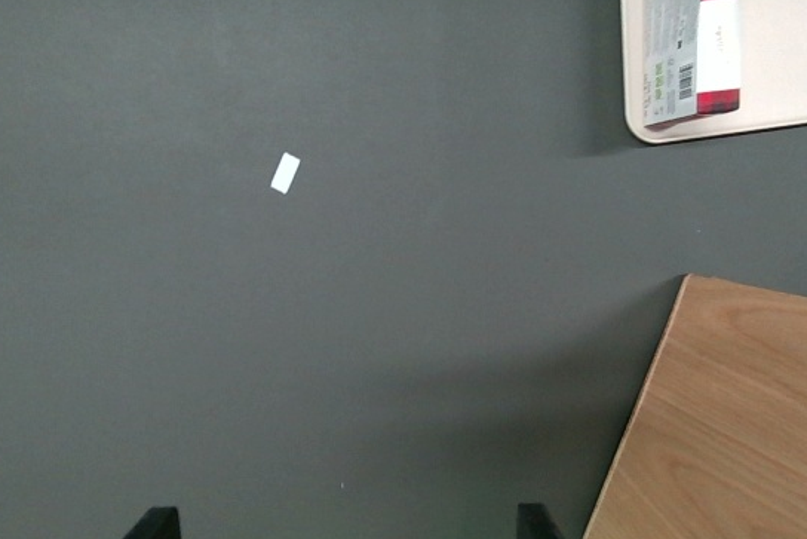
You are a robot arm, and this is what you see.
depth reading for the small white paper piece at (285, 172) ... 59.0 cm
